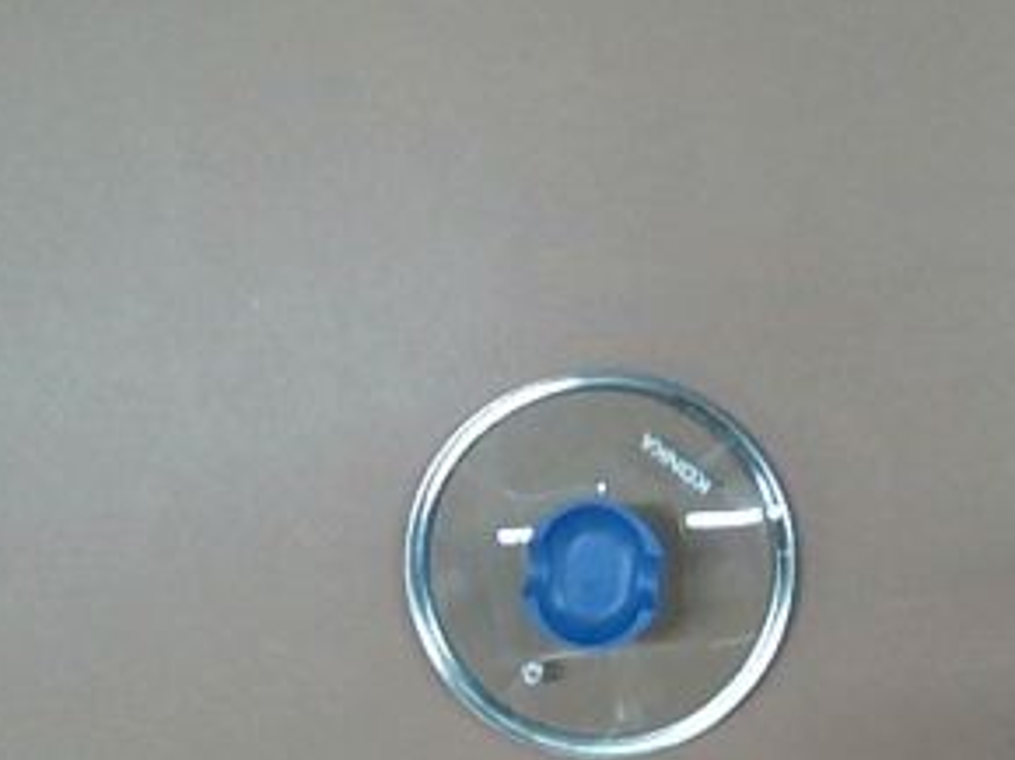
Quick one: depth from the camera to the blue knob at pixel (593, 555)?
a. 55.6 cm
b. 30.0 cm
a
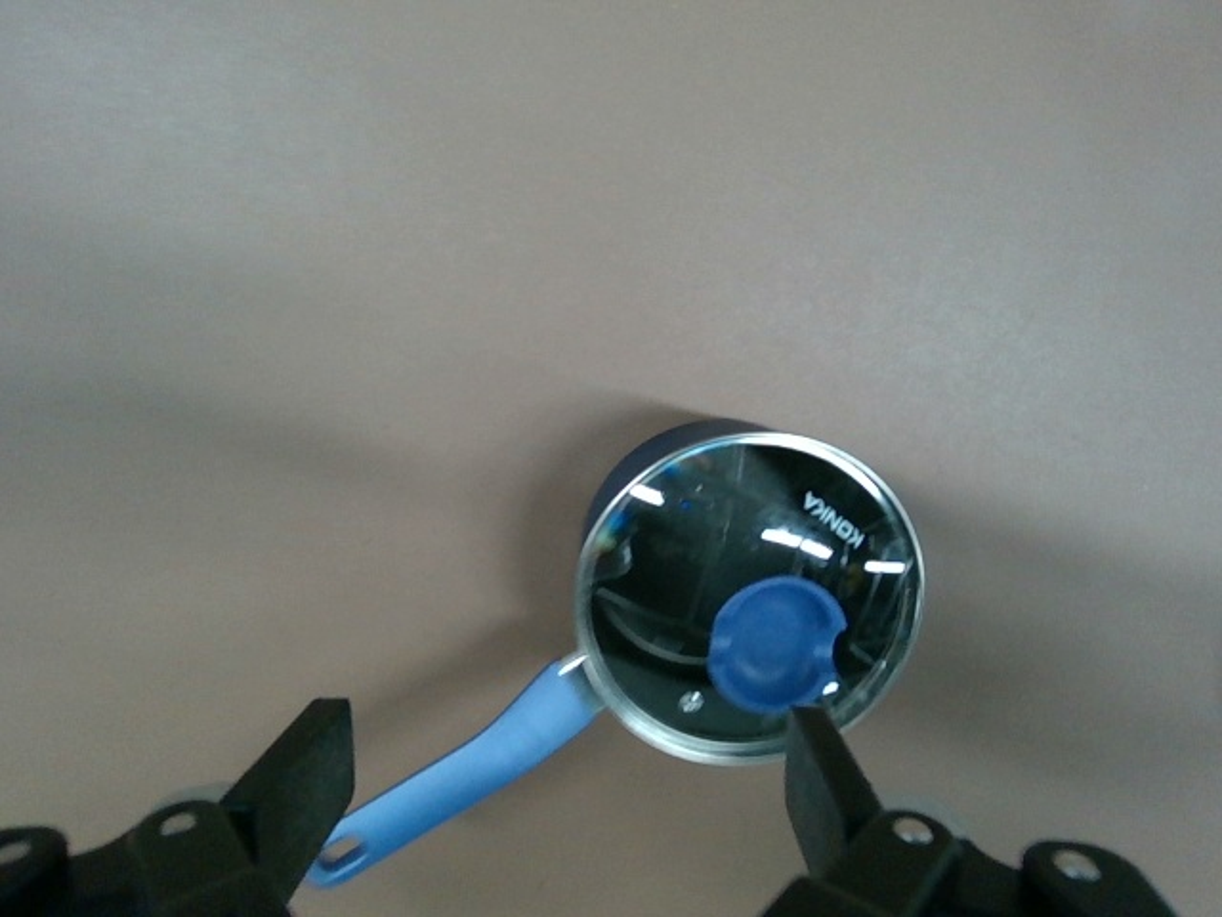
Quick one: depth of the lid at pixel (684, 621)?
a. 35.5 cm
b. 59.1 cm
a
